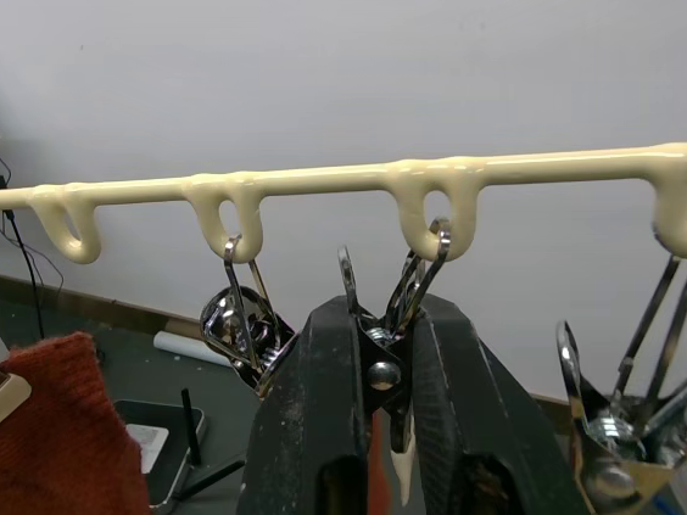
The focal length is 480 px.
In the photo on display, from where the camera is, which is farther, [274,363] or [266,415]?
[274,363]

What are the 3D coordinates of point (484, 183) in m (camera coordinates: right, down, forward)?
(0.023, -0.012, 0.078)

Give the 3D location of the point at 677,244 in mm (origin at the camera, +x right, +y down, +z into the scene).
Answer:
(56, -2, 80)

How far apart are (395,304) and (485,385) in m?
0.03

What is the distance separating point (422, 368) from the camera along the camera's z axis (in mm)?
81

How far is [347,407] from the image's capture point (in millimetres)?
65

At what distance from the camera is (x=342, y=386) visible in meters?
0.07

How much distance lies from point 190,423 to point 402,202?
98.2 cm

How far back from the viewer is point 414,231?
0.264ft

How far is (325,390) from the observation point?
0.223ft

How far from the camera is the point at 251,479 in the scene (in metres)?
0.06

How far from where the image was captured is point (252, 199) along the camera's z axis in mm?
87

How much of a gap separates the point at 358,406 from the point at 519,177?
44 millimetres

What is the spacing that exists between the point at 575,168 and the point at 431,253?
0.03 meters

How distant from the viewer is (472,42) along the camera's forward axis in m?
0.69

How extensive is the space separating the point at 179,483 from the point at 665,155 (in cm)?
102.2

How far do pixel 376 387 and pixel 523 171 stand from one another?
4.6 centimetres

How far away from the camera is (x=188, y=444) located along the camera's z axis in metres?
0.96

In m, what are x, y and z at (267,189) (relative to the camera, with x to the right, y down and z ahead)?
(-0.014, -0.012, 0.086)
